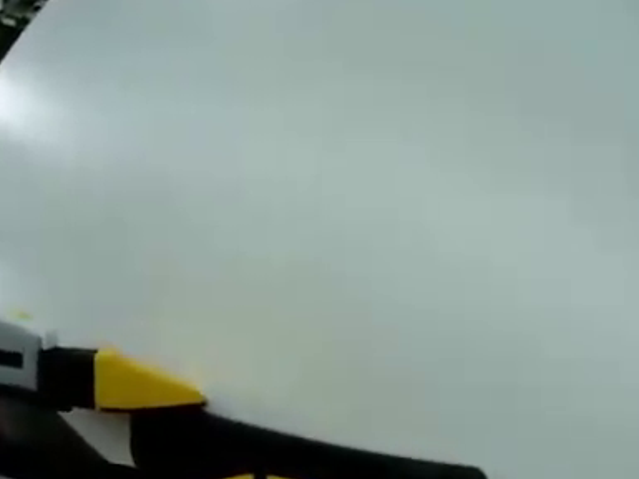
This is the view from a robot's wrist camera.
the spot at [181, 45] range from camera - 21.6 centimeters
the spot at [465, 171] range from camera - 14.2 centimeters
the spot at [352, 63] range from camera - 17.2 centimeters
